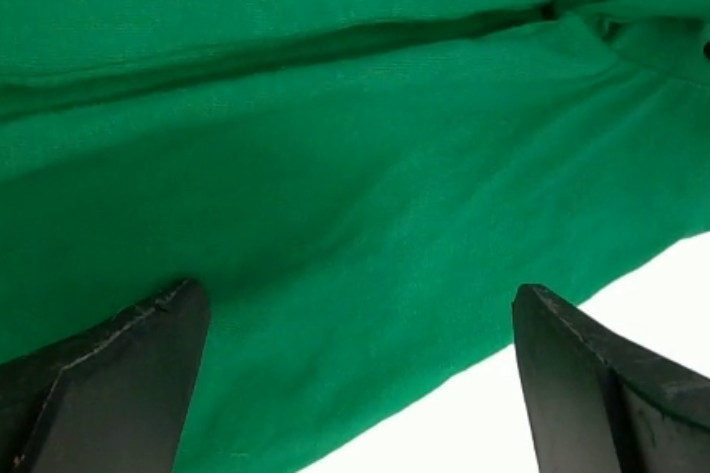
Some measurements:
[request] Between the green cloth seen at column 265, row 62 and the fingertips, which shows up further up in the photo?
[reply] The green cloth seen at column 265, row 62.
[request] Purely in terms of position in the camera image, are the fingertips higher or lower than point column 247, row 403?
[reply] Higher.
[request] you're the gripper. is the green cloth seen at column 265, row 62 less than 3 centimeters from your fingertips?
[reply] No.
